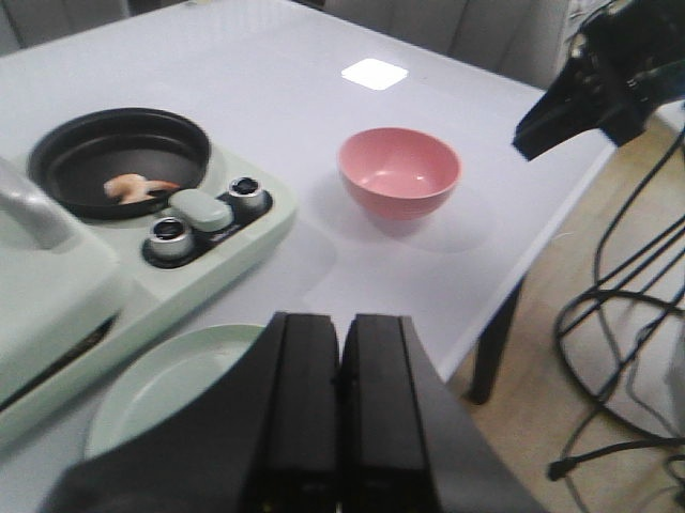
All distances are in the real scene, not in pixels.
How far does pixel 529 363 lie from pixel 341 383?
4.572 feet

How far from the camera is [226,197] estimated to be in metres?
0.49

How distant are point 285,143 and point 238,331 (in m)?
0.32

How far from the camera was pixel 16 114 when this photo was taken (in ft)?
2.27

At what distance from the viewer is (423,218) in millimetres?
587

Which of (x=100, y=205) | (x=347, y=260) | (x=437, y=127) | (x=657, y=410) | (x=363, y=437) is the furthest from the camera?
(x=657, y=410)

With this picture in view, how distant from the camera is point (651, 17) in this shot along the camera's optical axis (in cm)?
32.0

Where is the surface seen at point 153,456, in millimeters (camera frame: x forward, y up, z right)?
(66, -28, -24)

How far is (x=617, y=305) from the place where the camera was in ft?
5.06

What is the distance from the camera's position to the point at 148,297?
16.04 inches

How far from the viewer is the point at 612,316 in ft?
4.96

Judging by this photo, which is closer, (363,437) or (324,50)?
(363,437)

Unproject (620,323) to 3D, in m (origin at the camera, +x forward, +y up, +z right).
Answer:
(1.493, -0.256, 0.781)

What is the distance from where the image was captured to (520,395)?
1.30 m

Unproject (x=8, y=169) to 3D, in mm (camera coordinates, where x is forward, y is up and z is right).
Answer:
(366, 44, -232)

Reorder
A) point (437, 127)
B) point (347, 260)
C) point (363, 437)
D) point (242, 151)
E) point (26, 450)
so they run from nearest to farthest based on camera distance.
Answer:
point (363, 437) → point (26, 450) → point (347, 260) → point (242, 151) → point (437, 127)

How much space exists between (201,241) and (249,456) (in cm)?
39.9

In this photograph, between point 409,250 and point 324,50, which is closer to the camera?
point 409,250

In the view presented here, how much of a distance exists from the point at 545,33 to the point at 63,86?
730mm

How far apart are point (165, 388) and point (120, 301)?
0.08m

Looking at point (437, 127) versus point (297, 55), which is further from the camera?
point (297, 55)

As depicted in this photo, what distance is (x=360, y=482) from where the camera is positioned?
0.228 ft

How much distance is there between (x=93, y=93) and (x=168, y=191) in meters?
0.37
